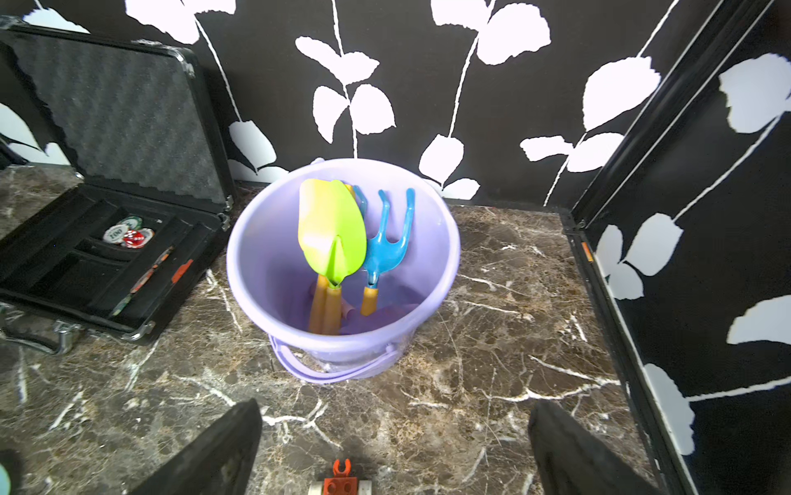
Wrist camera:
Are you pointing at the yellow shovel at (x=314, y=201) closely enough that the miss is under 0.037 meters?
No.
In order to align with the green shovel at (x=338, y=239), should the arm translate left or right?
From what I can see, left.
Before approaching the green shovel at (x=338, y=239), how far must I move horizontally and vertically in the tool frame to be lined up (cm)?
Move 6.2 centimeters left and 3.6 centimeters down.
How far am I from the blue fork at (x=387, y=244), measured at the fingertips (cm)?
Estimated at 24.6 centimeters.
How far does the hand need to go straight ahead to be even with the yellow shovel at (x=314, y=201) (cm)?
Approximately 23.7 centimeters.
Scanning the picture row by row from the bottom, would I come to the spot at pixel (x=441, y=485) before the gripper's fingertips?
Yes.
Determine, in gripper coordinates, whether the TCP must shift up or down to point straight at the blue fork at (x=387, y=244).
The gripper should go down.
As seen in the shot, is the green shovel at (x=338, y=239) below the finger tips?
No.
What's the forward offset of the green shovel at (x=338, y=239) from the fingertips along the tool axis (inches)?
8.6 inches along the approach axis.
